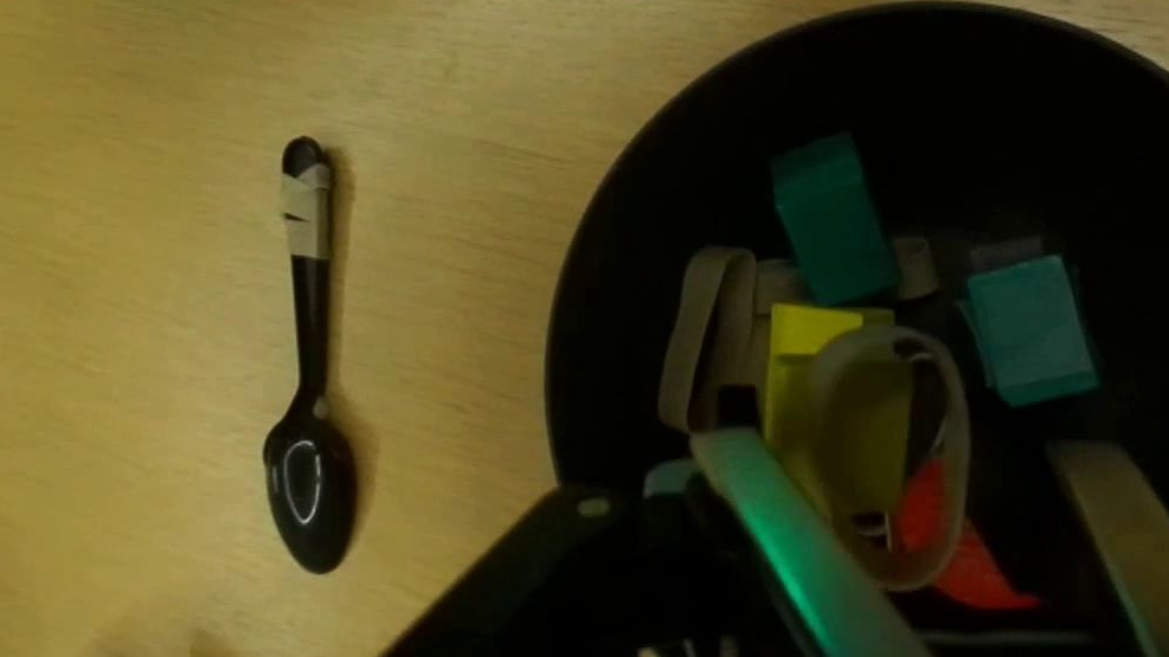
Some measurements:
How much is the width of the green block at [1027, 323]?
0.024 m, roughly.

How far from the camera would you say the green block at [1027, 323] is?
That's 0.213 m.

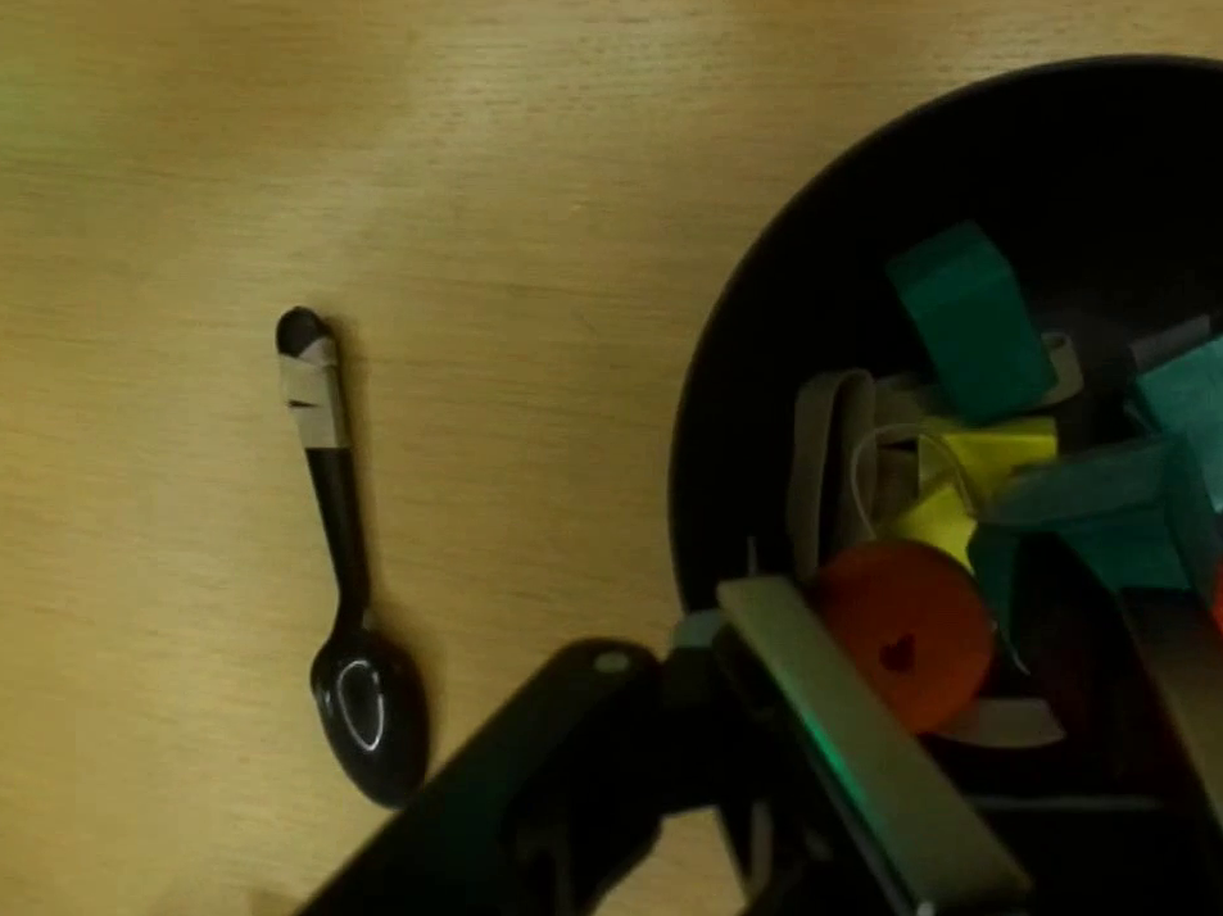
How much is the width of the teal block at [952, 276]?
0.023 m, roughly.

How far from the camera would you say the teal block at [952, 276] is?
That's 0.210 m.

